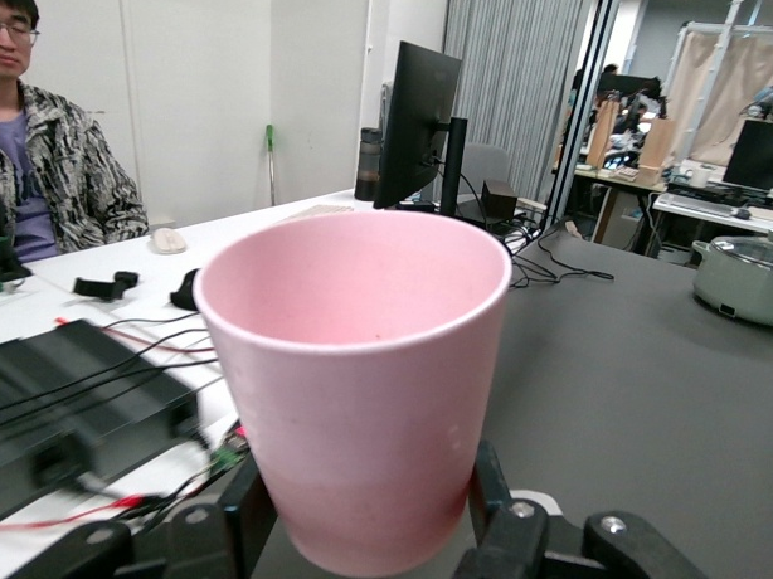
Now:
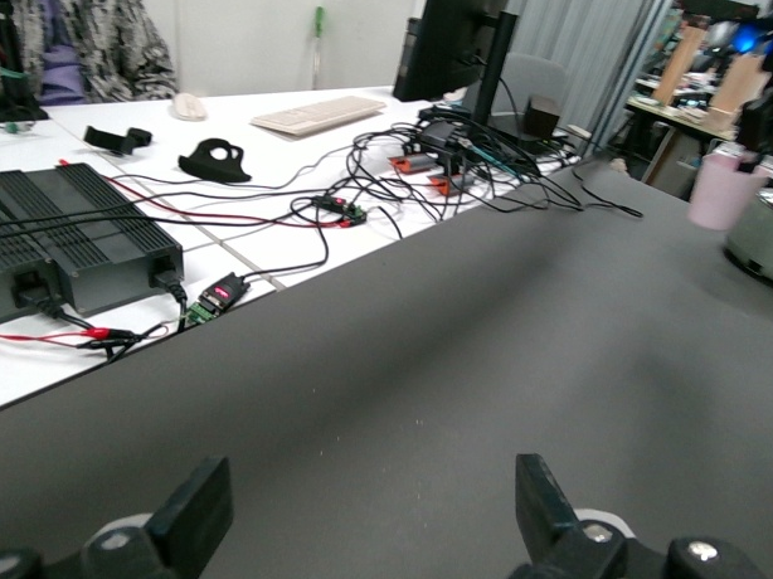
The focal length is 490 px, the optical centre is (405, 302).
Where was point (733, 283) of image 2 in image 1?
[714, 329]
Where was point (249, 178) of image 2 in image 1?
hidden
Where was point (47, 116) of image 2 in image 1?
[30, 273]
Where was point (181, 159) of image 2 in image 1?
[173, 295]
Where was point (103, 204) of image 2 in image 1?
[112, 360]
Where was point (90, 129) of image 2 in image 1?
[78, 280]
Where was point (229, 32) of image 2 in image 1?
[187, 158]
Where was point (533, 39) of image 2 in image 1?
[470, 128]
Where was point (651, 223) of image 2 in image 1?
[623, 283]
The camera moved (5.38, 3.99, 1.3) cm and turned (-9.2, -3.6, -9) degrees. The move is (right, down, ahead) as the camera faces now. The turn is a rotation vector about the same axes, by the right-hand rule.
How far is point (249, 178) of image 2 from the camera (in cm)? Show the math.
Match in image 1: hidden, so can't triangulate
Depth ≈ 85.8 cm
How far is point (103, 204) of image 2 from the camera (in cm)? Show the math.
Match in image 1: (112, 360)
Lens distortion: small
With the camera's turn undone = (112, 360) rotated by (9.2, 3.6, 9) degrees = (153, 238)
Disparity in x = 153 − 103 = 50 px
Pixels from centre = 153 − 405 = -252 px
Depth = (focal length × move right − pixels from centre × move ahead) ÷ disparity = (490 × 5.38 − (-252) × 1.3) ÷ 50 = (2636.2 − (-327.6)) ÷ 50 = 2963.8 ÷ 50 = 59.3 cm
